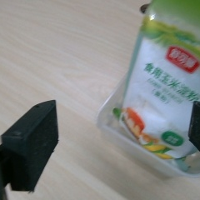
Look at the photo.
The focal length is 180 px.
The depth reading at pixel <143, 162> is 0.27m.
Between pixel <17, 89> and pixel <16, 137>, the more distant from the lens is pixel <17, 89>.
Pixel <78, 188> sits 0.25m from the camera.
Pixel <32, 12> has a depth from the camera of 0.46m.
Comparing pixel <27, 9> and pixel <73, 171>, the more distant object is pixel <27, 9>.
